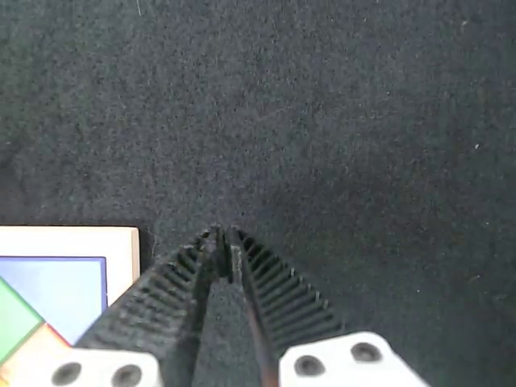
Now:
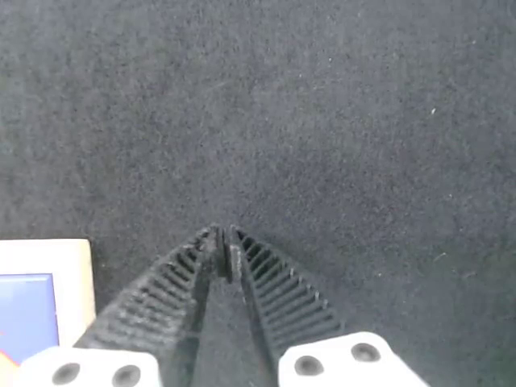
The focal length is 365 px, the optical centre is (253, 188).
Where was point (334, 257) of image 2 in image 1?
[378, 271]
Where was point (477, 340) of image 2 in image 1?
[503, 359]
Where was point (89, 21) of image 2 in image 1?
[176, 41]
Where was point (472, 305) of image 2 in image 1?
[500, 325]
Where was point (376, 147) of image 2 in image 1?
[423, 174]
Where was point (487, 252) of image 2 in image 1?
out of view
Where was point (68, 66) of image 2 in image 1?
[152, 79]
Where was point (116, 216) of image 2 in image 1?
[181, 217]
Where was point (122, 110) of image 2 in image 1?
[197, 122]
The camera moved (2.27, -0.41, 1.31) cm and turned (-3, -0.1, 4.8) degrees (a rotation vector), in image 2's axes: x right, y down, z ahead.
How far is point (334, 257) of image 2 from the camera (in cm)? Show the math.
Match in image 1: (378, 271)
Lens distortion: small
With the camera's turn undone = (378, 271) rotated by (3, 0.1, -4.8) degrees = (383, 241)
Disparity in x = 383 - 334 = 49 px
Pixels from centre = 383 - 253 = 130 px
Depth = (focal length × move right - pixels from centre × move ahead) / disparity = (365 × 2.27 - 130 × 1.31) / 49 = (828.55 - 170.3) / 49 = 658.25 / 49 = 13.4 cm
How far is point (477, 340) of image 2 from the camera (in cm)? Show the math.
Match in image 1: (503, 359)
Lens distortion: small
With the camera's turn undone = (503, 359) rotated by (3, 0.1, -4.8) degrees = (511, 316)
Disparity in x = 511 - 477 = 34 px
Pixels from centre = 511 - 253 = 258 px
Depth = (focal length × move right - pixels from centre × move ahead) / disparity = (365 × 2.27 - 258 × 1.31) / 34 = (828.55 - 337.98) / 34 = 490.57 / 34 = 14.4 cm
